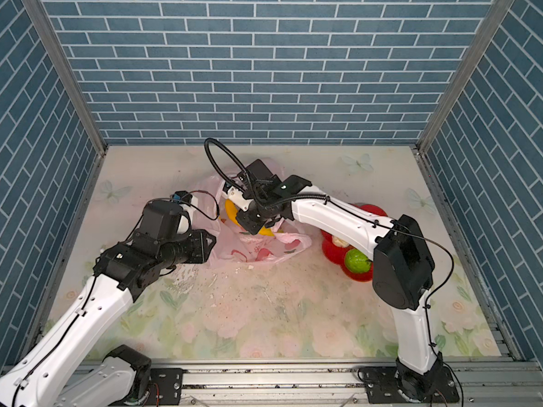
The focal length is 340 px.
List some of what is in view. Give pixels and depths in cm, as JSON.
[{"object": "aluminium base rail", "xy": [483, 386], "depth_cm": 77.2}]
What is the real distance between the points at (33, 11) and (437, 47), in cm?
110.9
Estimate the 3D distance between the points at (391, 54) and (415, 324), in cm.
75.5
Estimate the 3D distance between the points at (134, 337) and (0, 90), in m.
0.653
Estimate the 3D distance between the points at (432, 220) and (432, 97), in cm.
40.3
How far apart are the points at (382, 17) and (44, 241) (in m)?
1.107
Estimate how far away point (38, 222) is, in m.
0.911
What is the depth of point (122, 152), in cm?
123.3
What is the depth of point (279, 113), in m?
1.157
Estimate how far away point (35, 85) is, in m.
0.899
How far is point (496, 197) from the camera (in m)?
0.904
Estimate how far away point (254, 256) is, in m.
0.950
